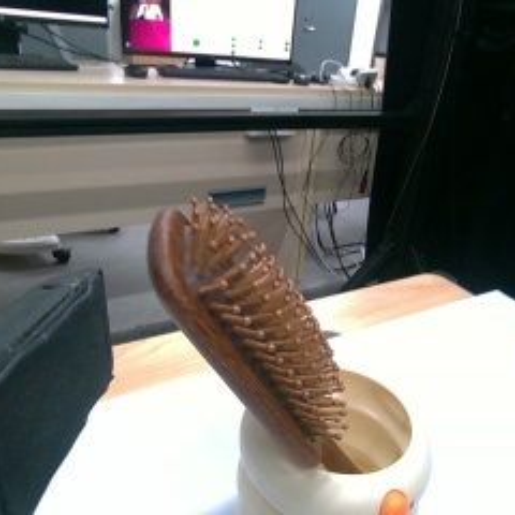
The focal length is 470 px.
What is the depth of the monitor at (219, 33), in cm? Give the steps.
True span ≈ 59.9 cm
Endpoints: (123, 33), (292, 33)
Span in pixels = 292 − 123 = 169 px
Depth = focal length × true span ÷ span in pixels = 470 × 59.9 ÷ 169 = 166.6 cm
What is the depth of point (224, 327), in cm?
16.9
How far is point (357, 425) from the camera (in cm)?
28.8
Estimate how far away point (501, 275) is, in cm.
148.3
